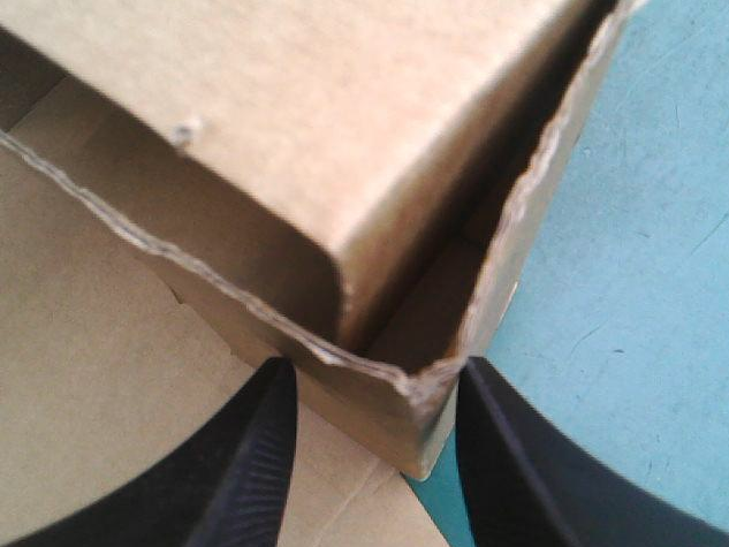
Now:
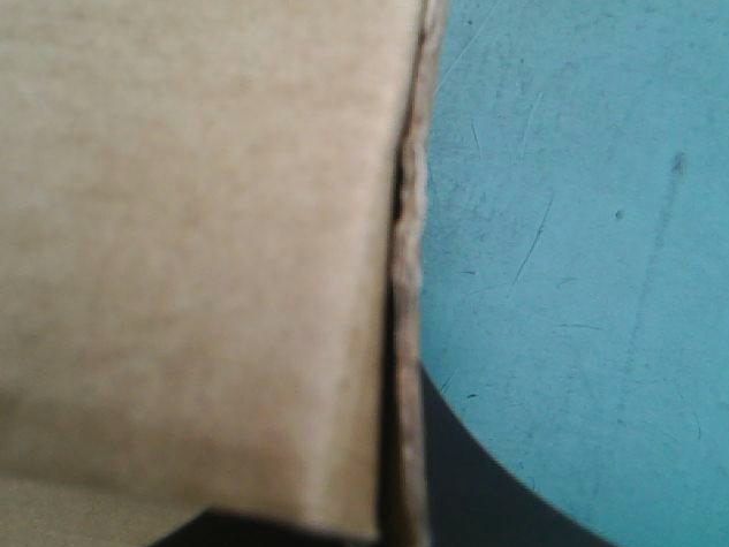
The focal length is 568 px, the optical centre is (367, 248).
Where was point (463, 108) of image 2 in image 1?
[670, 91]
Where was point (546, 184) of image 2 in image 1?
out of view
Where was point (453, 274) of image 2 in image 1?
[625, 231]
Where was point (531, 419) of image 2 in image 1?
[679, 394]
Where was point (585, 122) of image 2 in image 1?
out of view
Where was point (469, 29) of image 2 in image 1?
[690, 29]
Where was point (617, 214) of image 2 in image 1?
out of view
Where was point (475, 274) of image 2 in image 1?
[648, 237]
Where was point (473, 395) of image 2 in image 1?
[621, 351]
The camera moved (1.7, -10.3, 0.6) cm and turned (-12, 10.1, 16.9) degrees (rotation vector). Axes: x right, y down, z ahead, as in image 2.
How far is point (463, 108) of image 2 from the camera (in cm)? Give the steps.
Match in image 1: (670, 91)
Lens distortion: small
Corrected for the turn = (670, 91) rotated by (12, -10.1, -16.9) degrees = (499, -101)
Disparity in y = -101 - 108 = -209 px
Pixels from centre = -101 - 248 = -349 px
Depth = (focal length * move down - pixels from centre * move ahead) / disparity = (568 * (-10.3) - (-349) * 0.6) / (-209) = (-5850.4 - (-209.4)) / (-209) = -5641 / (-209) = 27.0 cm
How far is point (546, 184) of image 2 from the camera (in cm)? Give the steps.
Match in image 1: out of view, so can't triangulate
Depth by eye ≈ 26.7 cm
